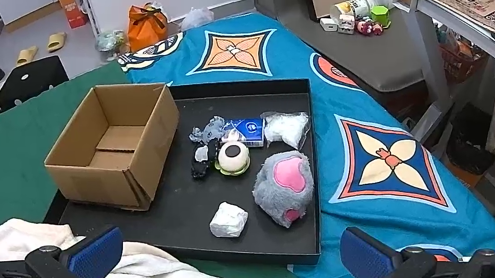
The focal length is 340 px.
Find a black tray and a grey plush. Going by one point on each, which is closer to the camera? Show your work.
Black tray: at (184, 206), depth ≈ 49.4 cm
Grey plush: at (275, 198), depth ≈ 41.9 cm
Compare the depths: 41.9 < 49.4
Answer: grey plush
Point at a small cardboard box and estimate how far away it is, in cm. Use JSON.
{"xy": [108, 157], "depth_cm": 57.5}
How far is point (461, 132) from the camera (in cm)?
74.6
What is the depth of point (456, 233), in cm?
38.6
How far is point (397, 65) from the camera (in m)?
0.70
